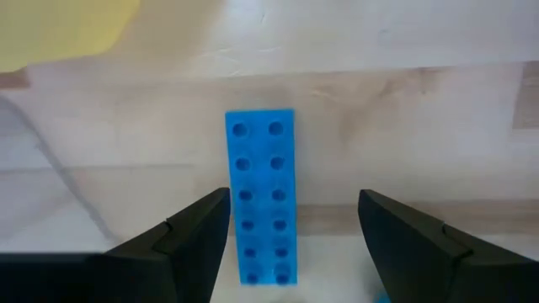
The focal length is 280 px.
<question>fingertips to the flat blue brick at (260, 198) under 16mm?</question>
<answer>no</answer>
